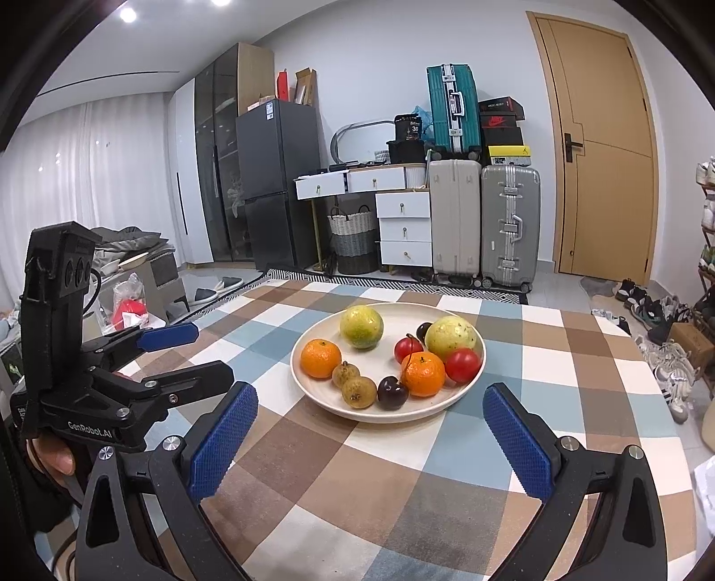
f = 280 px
Taking point (506, 356) as the reference, point (293, 208) is farther away by 164.5 cm.
As far as I can tell, point (541, 410) is 19.9 cm from the camera.
Given point (477, 486) and point (157, 174), the farther one from the lens is point (157, 174).
